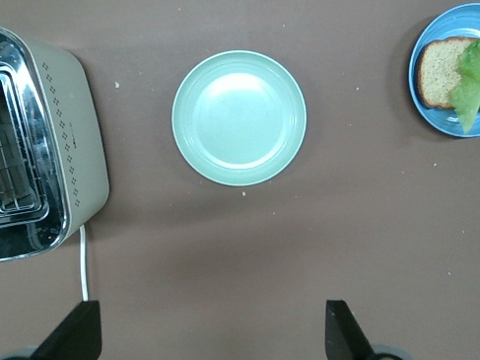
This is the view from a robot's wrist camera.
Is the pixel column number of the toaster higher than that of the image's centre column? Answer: No
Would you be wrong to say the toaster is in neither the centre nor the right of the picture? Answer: No
